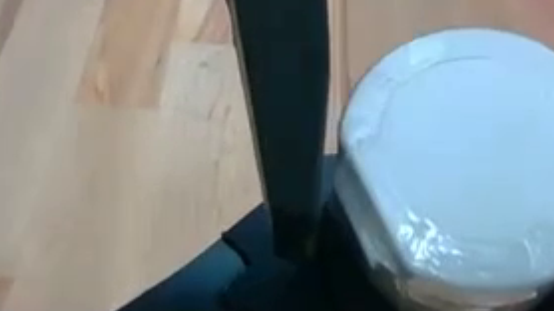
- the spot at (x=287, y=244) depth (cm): 6.8
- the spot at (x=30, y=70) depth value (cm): 36.9
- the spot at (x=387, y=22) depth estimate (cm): 39.6
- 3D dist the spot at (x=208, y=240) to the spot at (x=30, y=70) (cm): 14.0
